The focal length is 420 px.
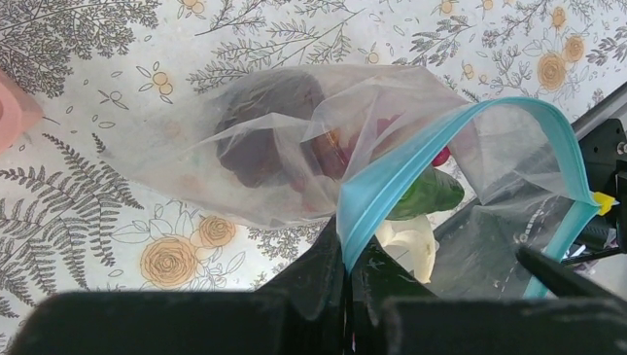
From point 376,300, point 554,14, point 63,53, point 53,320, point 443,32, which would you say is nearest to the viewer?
point 53,320

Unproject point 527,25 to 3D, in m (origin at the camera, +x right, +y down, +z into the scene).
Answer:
(0.216, -0.153, 0.398)

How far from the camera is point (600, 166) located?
385 millimetres

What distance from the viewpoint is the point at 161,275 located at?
0.324 meters

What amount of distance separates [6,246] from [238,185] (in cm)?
15.3

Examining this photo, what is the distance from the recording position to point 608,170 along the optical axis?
0.372m

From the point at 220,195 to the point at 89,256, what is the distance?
3.86 inches

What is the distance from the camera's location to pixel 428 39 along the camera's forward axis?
36.8cm

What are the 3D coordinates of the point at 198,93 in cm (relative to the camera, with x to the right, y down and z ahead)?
(-8.4, -6.2, 31.7)

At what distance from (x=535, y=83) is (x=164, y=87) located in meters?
0.351

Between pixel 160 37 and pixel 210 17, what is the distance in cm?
3.8

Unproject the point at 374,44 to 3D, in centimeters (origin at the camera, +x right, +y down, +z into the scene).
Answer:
(5.3, -11.4, 35.3)

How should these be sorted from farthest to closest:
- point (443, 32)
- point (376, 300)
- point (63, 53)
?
point (443, 32) > point (63, 53) > point (376, 300)

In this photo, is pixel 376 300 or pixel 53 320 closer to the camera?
pixel 53 320

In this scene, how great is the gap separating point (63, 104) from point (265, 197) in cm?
14.7

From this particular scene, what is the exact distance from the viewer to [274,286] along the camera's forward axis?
86mm

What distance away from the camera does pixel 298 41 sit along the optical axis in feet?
1.096

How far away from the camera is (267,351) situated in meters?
0.035

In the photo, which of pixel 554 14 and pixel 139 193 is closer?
pixel 139 193

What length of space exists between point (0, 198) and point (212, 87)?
0.504ft

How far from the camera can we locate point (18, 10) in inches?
11.04

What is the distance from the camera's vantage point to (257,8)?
1.056 ft

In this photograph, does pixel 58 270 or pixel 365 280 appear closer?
pixel 365 280
